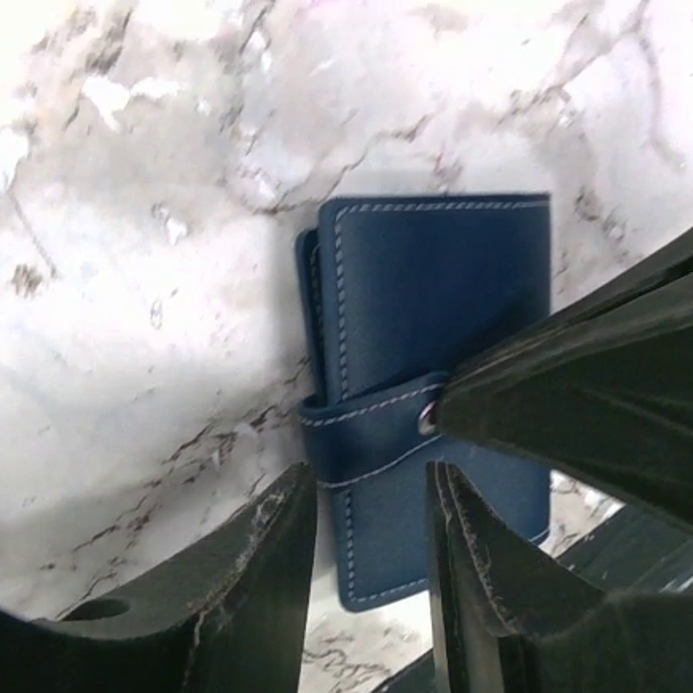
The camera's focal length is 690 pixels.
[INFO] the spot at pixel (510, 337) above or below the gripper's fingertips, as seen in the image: Above.
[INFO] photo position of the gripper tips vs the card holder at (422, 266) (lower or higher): Lower.
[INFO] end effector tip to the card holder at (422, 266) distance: 53mm.
